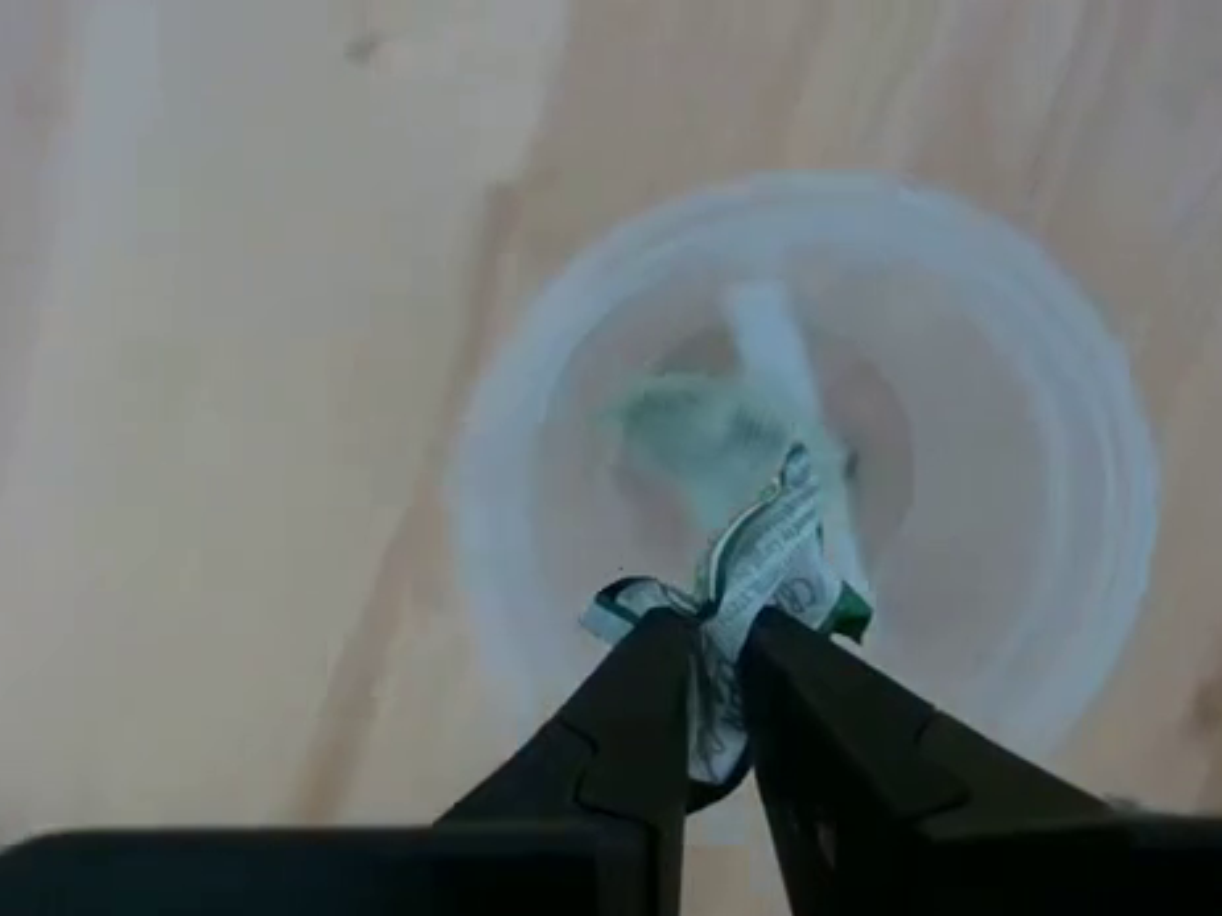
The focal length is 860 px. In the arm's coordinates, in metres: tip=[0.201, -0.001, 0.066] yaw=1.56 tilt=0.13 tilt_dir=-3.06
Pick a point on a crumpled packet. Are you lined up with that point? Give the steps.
Crumpled packet: pixel (761, 587)
Where the gripper would land: (682, 492)
Offset right in the image ≈ 0.006 m
Offset up in the image ≈ 0.007 m, after correcting for the viewing angle (in raw pixels, the point is below the landing spot)
Image right, in the arm's axes = (cos(yaw), sin(yaw)) = (cos(1.56), sin(1.56)) = (0.011, 1.000)
Image up, in the arm's axes = (-sin(yaw), cos(yaw)) = (-1.000, 0.011)
Move = offset right × image right + offset up × image up = 0.006 × (0.011, 1.000) + 0.007 × (-1.000, 0.011) = (-0.007, 0.006) m
New position = tip + move = (0.201, -0.001) + (-0.007, 0.006) = (0.194, 0.005) m
Distance to move = √((-0.007)² + 0.006²) = 0.009 m
Lined up (within 0.02 m)? 0.009 < 0.02, so yes
